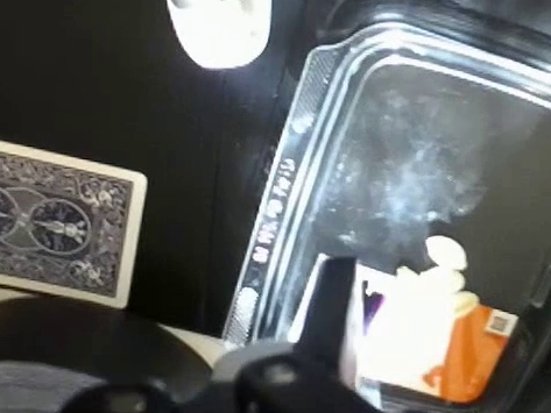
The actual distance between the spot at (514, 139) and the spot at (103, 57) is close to 157 mm.
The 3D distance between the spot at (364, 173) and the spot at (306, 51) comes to 52 mm.
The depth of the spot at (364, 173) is 334 mm.
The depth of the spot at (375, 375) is 363 mm.
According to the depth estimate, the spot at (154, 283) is 371 mm from the camera.
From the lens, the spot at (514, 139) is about 319 mm away.
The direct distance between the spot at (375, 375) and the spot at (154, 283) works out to 100 mm.
